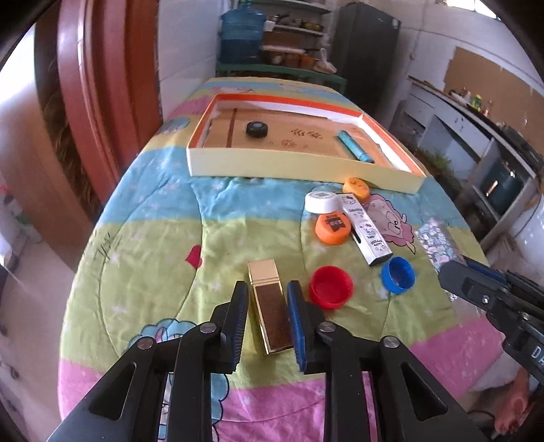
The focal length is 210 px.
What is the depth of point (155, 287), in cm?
12.8
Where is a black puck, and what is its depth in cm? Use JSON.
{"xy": [257, 129], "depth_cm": 25.6}
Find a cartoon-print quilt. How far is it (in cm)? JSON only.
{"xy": [172, 241], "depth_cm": 15.3}
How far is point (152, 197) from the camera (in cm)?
18.2
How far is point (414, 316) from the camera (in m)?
0.13
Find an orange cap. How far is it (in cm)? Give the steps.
Pixel: (333, 227)
Endpoints: (329, 213), (337, 244)
Apparent size = sqrt((337 - 329)^2 + (244 - 213)^2) = 32 px
Actual size ≈ 2.7 cm
Depth = focal length * actual size / apparent size = 210 * 2.7 / 32 = 17.7 cm
